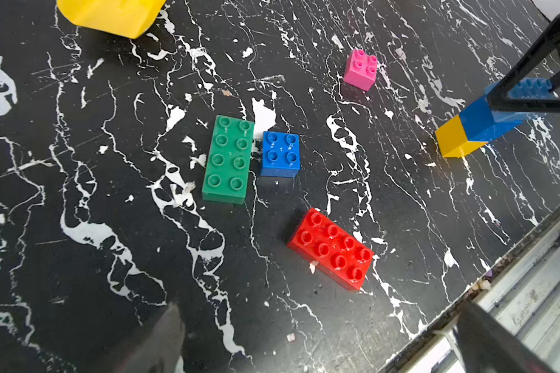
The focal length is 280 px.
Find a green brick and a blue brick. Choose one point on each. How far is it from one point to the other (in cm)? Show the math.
Green brick: pixel (233, 135), depth ≈ 23.2 cm
Blue brick: pixel (281, 144), depth ≈ 24.2 cm
Offset across the image ≈ 3.8 cm
Depth offset = 24.2 - 23.2 = 1.0 cm
Total distance = √(offset across the image² + depth offset²) = √(3.8² + 1.0²) = 3.9 cm
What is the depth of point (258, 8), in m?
0.32
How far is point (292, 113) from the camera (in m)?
0.28
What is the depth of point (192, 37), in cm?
27.7
